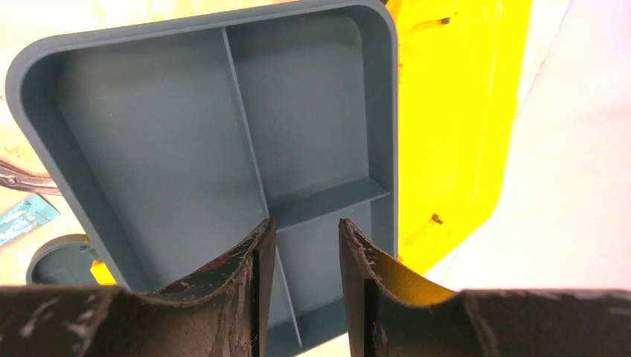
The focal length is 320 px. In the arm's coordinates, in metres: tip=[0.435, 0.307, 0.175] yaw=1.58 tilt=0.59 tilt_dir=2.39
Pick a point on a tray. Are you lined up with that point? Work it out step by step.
Tray: pixel (207, 122)
Where the gripper would land: (274, 184)
Error right in the picture: about -0.032 m
Error up in the picture: about 0.039 m
Picture right, in the arm's axes = (cos(yaw), sin(yaw)) = (cos(1.58), sin(1.58)) = (-0.009, 1.000)
Picture up, in the arm's axes = (-sin(yaw), cos(yaw)) = (-1.000, -0.009)
Move = error right * picture right + error up * picture up = -0.032 * (-0.009, 1.000) + 0.039 * (-1.000, -0.009) = (-0.039, -0.032) m
Target = tip + move = (0.435, 0.307) + (-0.039, -0.032) = (0.396, 0.275) m
Length of the move = sqrt((-0.039)^2 + (-0.032)^2) = 0.050 m
Lined up (within 0.02 m)? 0.050 >= 0.02, so no
